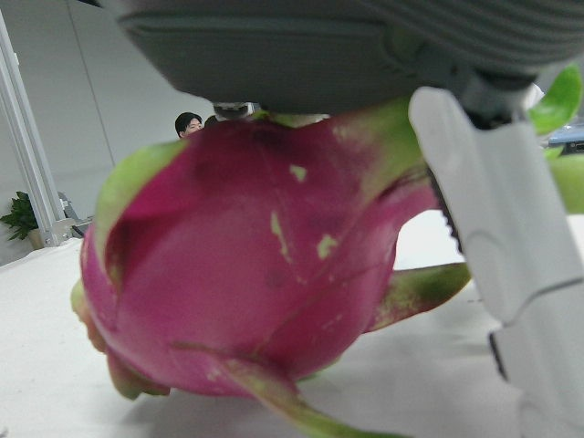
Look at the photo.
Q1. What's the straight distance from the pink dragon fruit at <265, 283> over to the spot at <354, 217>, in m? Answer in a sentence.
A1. They're about 0.028 metres apart.

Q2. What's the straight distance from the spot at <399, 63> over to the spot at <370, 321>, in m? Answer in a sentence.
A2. They're about 0.092 metres apart.

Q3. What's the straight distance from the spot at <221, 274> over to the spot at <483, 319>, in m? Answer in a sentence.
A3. They're about 0.145 metres apart.

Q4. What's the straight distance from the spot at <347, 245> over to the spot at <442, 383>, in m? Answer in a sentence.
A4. They're about 0.088 metres apart.

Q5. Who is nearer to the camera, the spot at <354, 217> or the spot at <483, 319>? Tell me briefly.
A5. Closer: the spot at <354, 217>

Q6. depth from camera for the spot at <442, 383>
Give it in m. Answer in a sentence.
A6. The spot at <442, 383> sits about 0.158 metres away.

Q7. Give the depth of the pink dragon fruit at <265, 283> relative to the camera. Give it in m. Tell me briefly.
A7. About 0.105 metres.

